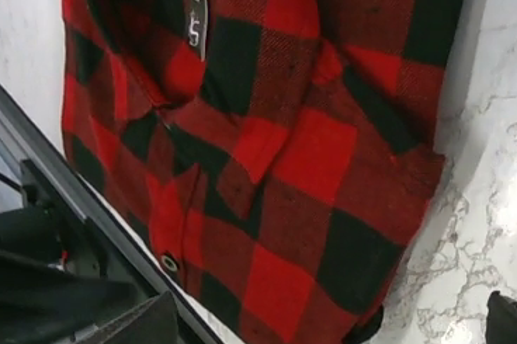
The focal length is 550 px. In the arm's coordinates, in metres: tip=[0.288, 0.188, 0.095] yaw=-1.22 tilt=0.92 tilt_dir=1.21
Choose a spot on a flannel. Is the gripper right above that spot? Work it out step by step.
Flannel: pixel (273, 180)
Going straight down, the gripper lands at: (492, 235)
Error right in the picture ~ -0.096 m
Error up in the picture ~ 0.011 m
Picture right, in the arm's axes = (cos(yaw), sin(yaw)) = (cos(-1.22), sin(-1.22)) = (0.344, -0.939)
Picture up, in the arm's axes = (-sin(yaw), cos(yaw)) = (0.939, 0.344)
Move = error right * picture right + error up * picture up = -0.096 * (0.344, -0.939) + 0.011 * (0.939, 0.344) = (-0.023, 0.094) m
Goal = tip + move = (0.288, 0.188) + (-0.023, 0.094) = (0.265, 0.282) m
Distance to move = sqrt((-0.023)**2 + 0.094**2) = 0.097 m
Lined up (within 0.02 m)? 0.097 >= 0.02, so no
